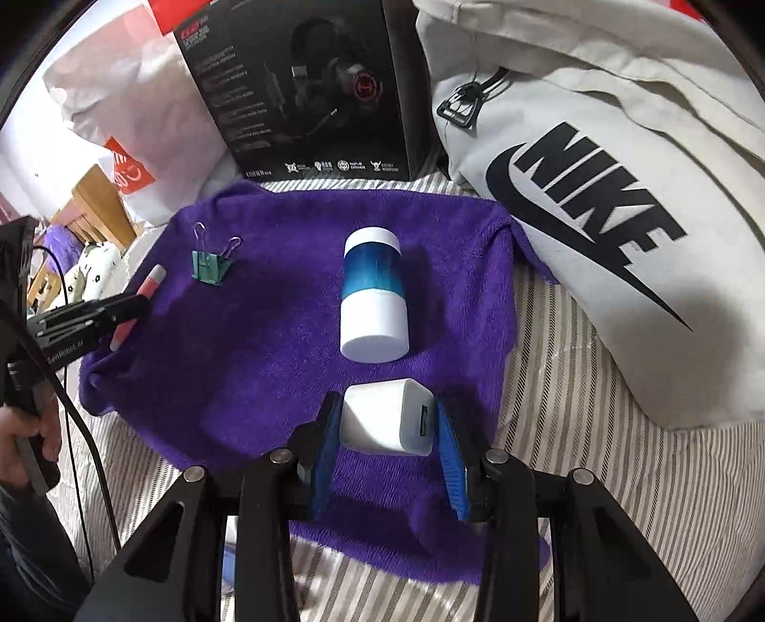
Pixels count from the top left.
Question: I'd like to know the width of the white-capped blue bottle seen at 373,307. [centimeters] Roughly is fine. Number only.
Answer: 3

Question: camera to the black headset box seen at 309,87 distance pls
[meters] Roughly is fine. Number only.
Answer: 0.18

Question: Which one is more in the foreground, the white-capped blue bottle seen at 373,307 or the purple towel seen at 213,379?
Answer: white-capped blue bottle

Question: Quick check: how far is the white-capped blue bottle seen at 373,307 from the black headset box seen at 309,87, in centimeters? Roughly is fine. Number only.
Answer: 20

